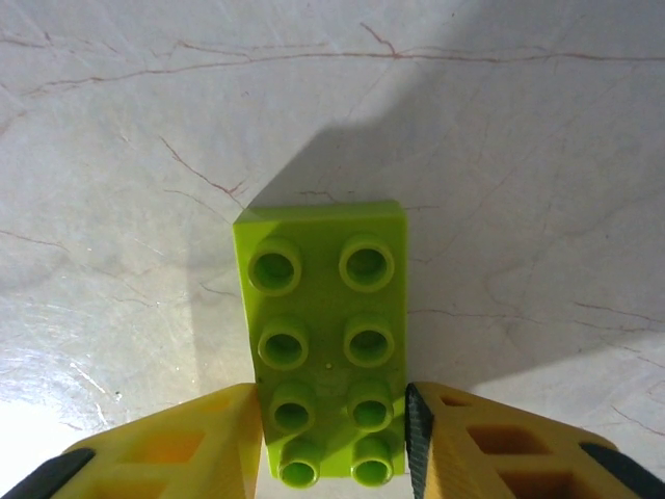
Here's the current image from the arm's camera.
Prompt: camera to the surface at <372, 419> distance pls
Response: 8.2 cm

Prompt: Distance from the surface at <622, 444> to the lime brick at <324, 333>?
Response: 8.4 cm

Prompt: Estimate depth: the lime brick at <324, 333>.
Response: 7.8 cm

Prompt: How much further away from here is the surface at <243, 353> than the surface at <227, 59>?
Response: 2.3 cm

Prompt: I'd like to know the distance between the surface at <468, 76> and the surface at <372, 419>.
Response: 6.7 cm

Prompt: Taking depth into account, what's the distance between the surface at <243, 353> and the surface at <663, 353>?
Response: 9.5 cm

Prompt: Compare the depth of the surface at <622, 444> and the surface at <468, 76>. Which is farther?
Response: the surface at <622, 444>

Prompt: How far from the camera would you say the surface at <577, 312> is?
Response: 8.8 cm

